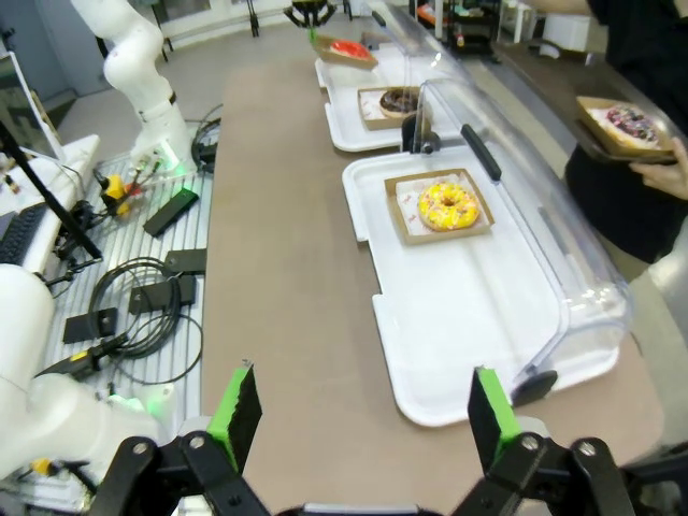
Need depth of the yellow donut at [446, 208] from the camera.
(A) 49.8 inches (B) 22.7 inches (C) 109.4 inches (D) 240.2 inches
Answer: B
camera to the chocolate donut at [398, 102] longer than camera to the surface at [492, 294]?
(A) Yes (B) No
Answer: A
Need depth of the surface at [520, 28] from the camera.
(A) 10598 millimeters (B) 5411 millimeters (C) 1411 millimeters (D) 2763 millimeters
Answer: D
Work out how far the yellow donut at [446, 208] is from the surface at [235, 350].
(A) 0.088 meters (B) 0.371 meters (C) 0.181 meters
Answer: B
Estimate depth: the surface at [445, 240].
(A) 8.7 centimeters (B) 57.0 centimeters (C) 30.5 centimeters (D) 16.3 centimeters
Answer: B
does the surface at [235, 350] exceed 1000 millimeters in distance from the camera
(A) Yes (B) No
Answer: B
